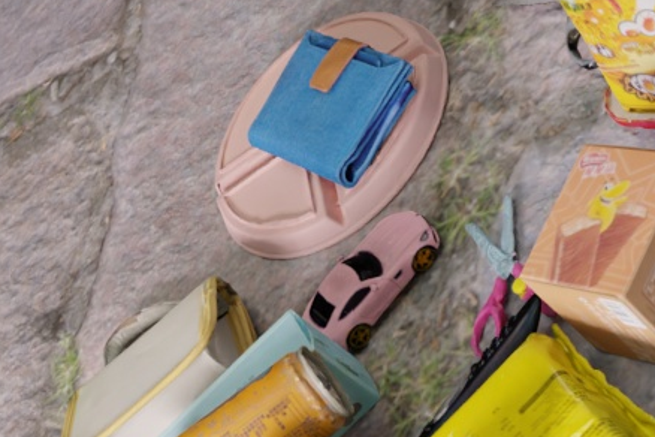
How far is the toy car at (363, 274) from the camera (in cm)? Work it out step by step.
Edge pixels: (422, 216), (326, 335)
Real span ≈ 10.9 cm
Span in the image = √((422 - 326)² + (335 - 216)²) = 153 px
Focal length ≈ 1370 px
Distance = focal length × real span / span in the image = 1370 × 10.9 / 153 = 97.6 cm
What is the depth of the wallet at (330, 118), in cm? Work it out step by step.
Edge pixels: (374, 48), (303, 169)
Real span ≈ 10.7 cm
Span in the image = √((374 - 303)² + (169 - 48)²) = 140 px
Distance = focal length × real span / span in the image = 1370 × 10.7 / 140 = 104.7 cm
